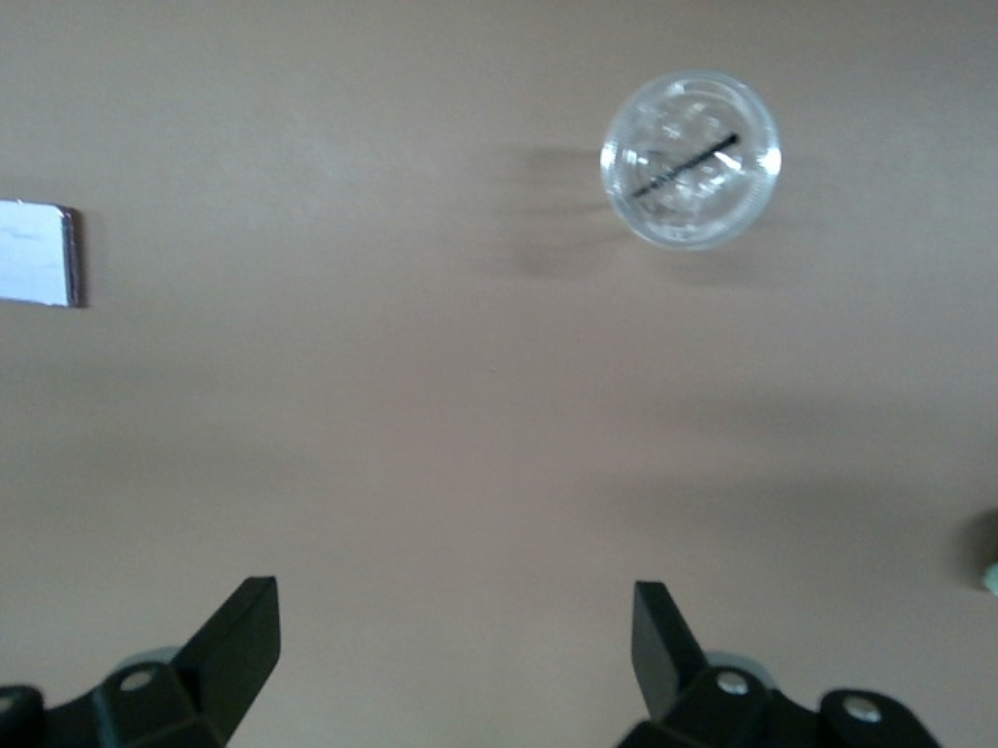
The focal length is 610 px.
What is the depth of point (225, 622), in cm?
12.5
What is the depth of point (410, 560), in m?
0.568
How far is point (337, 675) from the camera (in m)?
0.602
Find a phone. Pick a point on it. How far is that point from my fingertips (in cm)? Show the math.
Where the fingertips would meet: pixel (463, 596), depth ≈ 16.4 cm
Phone: pixel (36, 254), depth ≈ 51.7 cm
Ahead = object depth - fingertip depth = 51.7 - 16.4 = 35.3 cm
Right of the fingertips ≈ -39.3 cm
Down from the fingertips ≈ -16.5 cm
Total distance = sqrt(ahead^2 + right^2 + down^2) = sqrt(35.3^2 + (-39.3)^2 + (-16.5)^2) = 55.3 cm
